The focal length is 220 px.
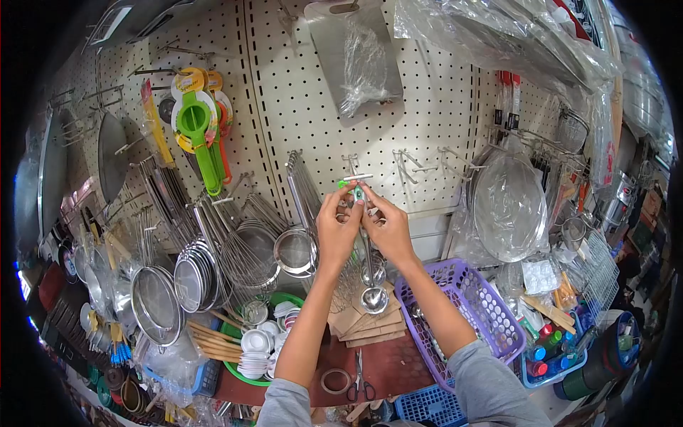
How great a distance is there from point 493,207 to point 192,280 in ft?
2.627

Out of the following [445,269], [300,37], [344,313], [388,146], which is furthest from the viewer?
[445,269]

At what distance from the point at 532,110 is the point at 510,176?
0.264 m

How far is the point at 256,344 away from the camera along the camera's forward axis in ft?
1.657

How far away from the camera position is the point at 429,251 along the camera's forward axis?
75.4 cm

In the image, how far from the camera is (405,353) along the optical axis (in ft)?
1.984

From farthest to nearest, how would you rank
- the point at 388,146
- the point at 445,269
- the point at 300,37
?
the point at 445,269 → the point at 388,146 → the point at 300,37

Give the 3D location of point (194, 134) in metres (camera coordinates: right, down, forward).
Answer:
(-0.268, -0.139, 0.289)

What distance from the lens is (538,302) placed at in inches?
22.18

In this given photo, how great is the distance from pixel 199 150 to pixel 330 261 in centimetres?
29.7

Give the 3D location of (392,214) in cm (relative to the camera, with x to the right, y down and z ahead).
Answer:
(7.0, -0.2, 35.7)

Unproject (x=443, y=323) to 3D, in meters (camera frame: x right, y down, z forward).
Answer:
(0.165, 0.191, 0.328)

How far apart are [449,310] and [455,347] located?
8.1cm

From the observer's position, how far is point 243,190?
49.5 cm

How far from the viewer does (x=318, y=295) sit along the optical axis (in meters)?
0.319

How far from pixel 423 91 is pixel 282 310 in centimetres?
72.3

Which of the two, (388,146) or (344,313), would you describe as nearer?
(388,146)

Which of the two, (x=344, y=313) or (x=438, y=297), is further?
(x=344, y=313)

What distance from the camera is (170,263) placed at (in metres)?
0.558

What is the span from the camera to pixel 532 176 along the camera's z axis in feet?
1.527

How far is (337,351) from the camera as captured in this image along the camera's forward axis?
64.3cm

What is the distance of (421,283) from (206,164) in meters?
0.427
